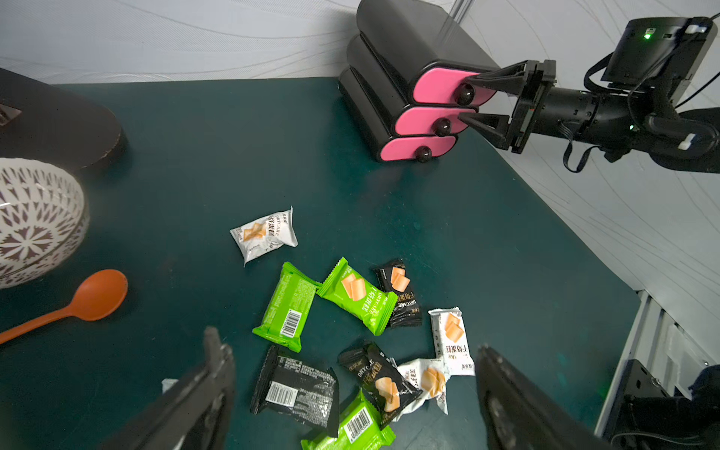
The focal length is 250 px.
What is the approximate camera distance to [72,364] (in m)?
0.209

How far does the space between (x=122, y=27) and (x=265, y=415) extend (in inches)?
18.45

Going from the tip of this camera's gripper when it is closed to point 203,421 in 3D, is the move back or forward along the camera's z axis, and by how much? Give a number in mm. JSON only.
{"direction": "back", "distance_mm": 21}

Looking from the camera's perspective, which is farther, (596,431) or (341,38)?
(341,38)

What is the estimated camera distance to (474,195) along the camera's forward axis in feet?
1.688

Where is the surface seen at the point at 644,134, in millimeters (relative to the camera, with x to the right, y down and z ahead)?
(319, -86, 279)

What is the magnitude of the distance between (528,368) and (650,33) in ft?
1.265

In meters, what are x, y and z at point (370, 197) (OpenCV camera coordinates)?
(0.024, -0.031, 0.417)

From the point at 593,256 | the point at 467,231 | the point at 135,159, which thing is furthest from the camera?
the point at 593,256

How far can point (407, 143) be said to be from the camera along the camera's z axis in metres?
0.450

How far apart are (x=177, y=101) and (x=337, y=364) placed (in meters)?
0.423

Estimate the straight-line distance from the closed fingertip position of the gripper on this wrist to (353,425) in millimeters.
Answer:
198

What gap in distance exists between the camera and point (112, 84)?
1.196ft

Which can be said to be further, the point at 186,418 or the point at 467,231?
the point at 467,231

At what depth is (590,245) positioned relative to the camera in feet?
1.919

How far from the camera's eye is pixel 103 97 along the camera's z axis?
1.147 ft

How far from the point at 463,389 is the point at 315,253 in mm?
239

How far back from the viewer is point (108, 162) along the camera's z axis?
297mm

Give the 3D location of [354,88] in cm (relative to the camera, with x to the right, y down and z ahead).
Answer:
(-0.3, -22.6, 47.2)

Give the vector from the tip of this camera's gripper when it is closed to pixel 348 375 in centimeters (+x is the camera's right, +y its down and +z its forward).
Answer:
(-0.8, 11.0, 17.9)

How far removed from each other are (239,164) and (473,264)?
39.3 cm

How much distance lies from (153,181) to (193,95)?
17.1 centimetres

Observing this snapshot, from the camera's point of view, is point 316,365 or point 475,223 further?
point 475,223

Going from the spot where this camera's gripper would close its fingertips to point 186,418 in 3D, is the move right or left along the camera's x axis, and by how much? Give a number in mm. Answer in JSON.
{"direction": "left", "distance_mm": 44}

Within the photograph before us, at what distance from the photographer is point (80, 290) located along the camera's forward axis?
224 millimetres

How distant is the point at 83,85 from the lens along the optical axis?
0.348 meters

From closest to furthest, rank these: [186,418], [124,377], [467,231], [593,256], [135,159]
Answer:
[186,418] → [124,377] → [135,159] → [467,231] → [593,256]
